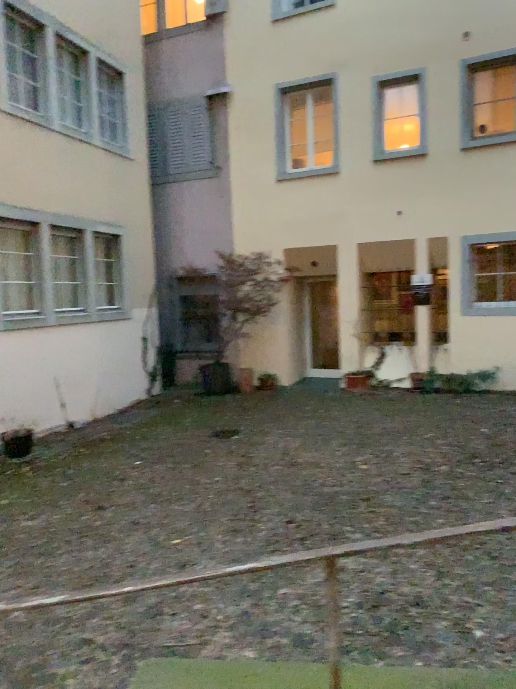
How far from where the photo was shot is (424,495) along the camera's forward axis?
474 centimetres

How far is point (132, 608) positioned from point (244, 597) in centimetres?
65

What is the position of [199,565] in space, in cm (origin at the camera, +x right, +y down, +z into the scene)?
(-38, 150, 375)

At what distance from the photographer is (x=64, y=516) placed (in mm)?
4648

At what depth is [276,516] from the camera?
452 cm

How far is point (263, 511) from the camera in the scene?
464 cm

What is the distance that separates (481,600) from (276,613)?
1107 mm

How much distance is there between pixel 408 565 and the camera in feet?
11.5

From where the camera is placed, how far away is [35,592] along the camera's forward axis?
11.4 ft

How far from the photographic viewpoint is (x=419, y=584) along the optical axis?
3.27 meters

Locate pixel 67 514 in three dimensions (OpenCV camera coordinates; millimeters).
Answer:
(-1566, 1460, 4703)

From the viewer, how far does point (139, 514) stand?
468 centimetres

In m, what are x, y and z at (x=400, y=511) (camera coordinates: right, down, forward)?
(1.12, 1.35, 4.43)

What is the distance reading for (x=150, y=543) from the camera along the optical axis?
13.6 ft
